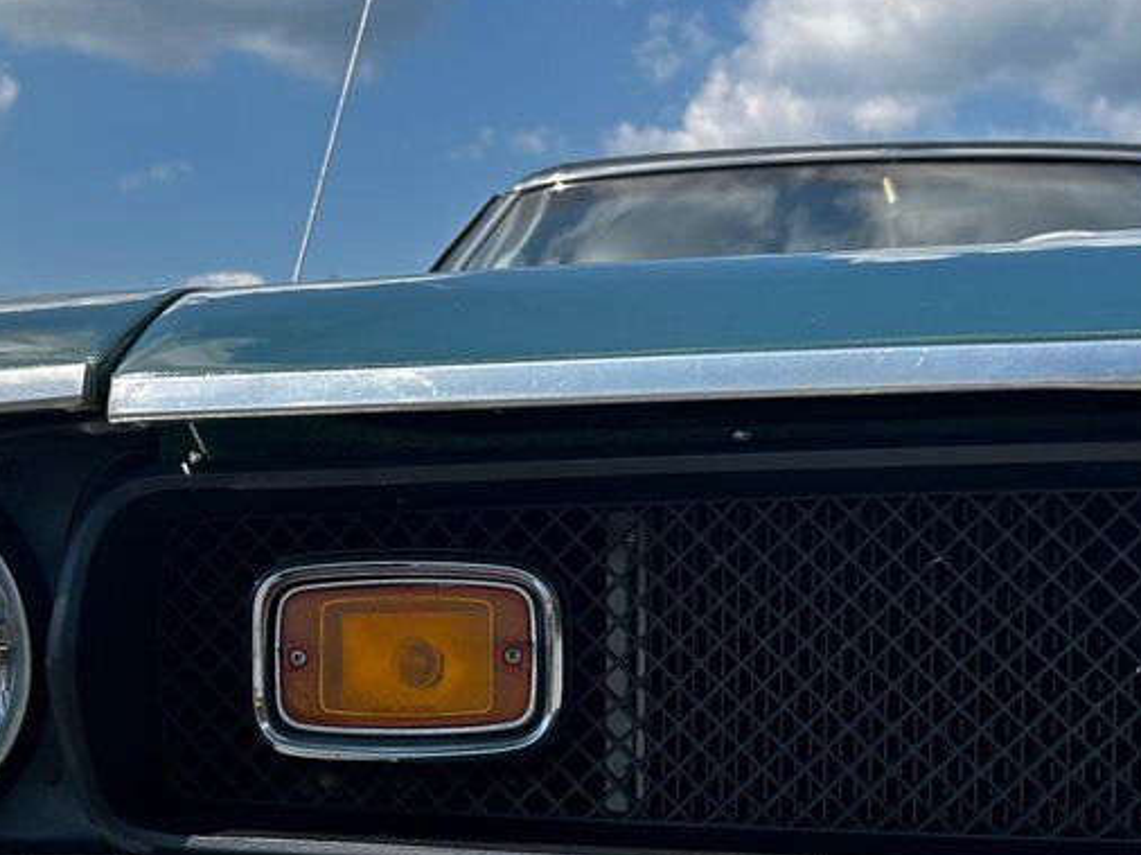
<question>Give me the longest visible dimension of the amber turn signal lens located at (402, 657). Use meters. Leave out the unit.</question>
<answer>0.140</answer>
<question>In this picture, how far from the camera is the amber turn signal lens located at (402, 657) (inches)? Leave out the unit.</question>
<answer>36.0</answer>
